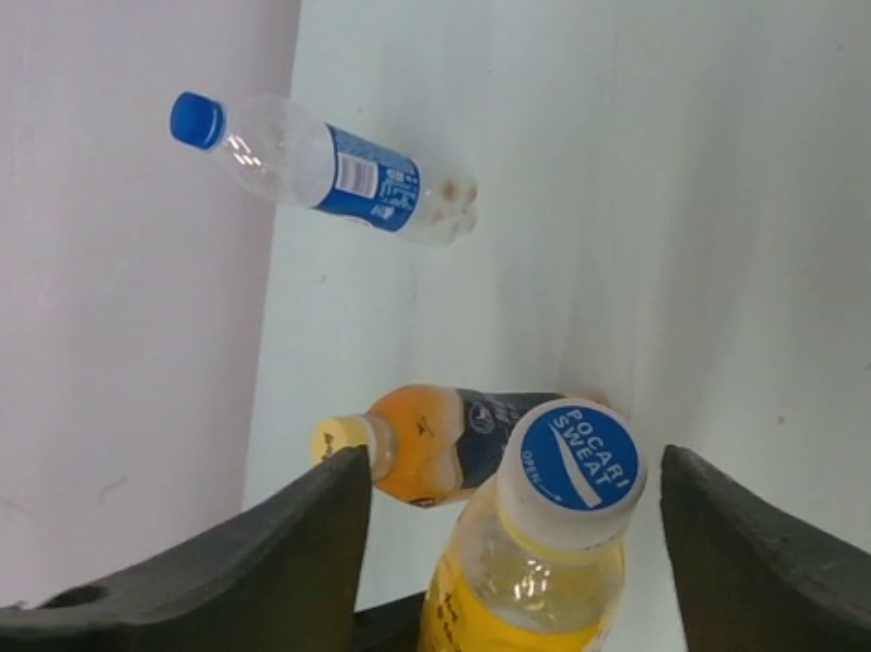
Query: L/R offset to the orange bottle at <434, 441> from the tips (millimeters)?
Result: 41 to the left
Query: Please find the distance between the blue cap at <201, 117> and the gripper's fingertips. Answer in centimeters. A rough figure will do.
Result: 38
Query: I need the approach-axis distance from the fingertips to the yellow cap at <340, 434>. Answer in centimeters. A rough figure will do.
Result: 11
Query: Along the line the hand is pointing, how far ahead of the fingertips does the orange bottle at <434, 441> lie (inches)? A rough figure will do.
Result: 5
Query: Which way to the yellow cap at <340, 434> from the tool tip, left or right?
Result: left
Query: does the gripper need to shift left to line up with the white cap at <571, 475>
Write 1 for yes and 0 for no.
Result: 0
